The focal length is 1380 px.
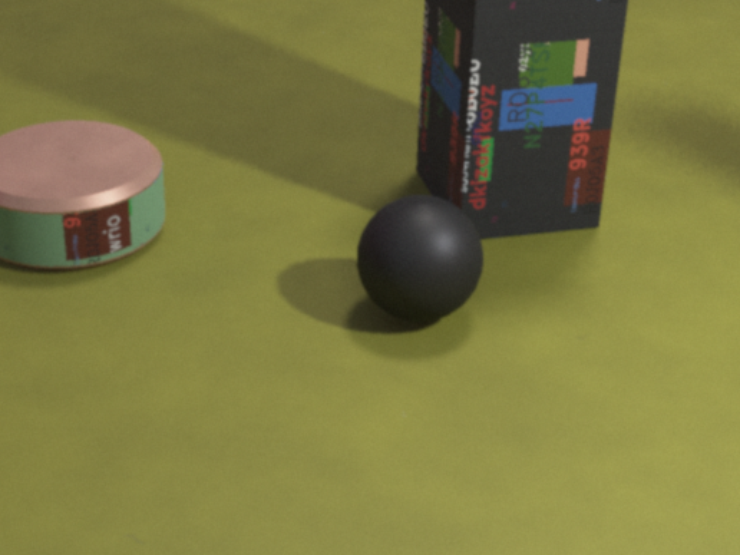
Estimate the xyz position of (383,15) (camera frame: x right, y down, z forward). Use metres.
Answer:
(0.008, -0.163, 0.855)

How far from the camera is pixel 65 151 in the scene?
1.981ft

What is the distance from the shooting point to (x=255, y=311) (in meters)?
0.562

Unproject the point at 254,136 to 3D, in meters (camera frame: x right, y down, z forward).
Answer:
(-0.059, -0.072, 0.702)

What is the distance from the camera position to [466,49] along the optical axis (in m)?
0.575

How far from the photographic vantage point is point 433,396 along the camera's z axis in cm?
51.6

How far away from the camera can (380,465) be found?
1.577ft

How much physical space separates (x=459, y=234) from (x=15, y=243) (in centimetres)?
18.8

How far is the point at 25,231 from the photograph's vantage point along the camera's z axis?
570 mm

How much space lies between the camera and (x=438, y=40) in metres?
0.614

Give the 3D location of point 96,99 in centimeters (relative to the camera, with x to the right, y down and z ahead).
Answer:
(-14.7, -9.6, 73.6)

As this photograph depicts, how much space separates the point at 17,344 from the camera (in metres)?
0.536

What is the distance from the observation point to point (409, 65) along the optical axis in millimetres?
787
